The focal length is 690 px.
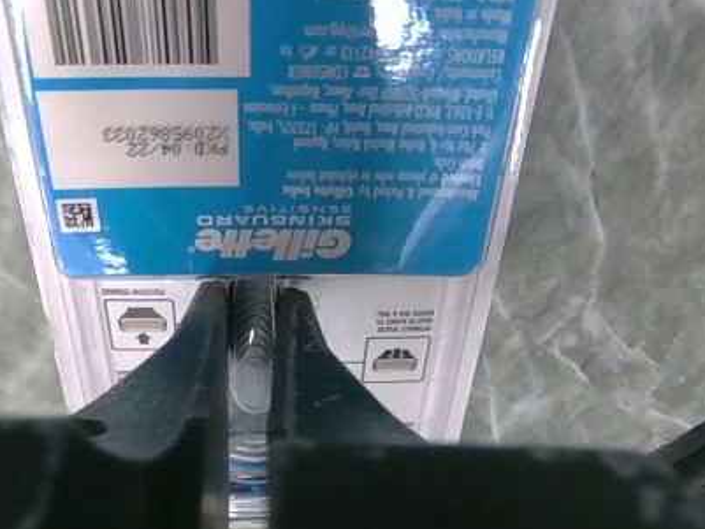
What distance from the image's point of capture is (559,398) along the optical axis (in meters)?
0.205

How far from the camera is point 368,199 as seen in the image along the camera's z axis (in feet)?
0.405

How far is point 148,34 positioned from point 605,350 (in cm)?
15.0

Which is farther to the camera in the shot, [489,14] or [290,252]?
[290,252]

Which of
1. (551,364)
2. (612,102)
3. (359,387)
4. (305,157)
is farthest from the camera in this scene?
(551,364)

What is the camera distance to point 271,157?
11.6 centimetres

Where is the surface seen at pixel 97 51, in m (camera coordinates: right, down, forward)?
(-0.040, -0.033, 0.102)

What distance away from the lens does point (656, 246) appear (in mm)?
176

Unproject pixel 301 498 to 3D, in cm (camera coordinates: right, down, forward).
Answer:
(-0.3, 1.2, 3.7)

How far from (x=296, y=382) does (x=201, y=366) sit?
15 mm

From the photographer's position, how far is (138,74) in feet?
0.342

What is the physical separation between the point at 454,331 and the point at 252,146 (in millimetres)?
67

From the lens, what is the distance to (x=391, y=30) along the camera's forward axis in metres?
0.105

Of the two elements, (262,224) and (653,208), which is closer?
(262,224)

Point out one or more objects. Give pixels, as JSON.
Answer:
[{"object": "clear blister pack", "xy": [278, 60]}]

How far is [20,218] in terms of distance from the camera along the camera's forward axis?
147mm

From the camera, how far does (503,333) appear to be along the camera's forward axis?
0.186 meters
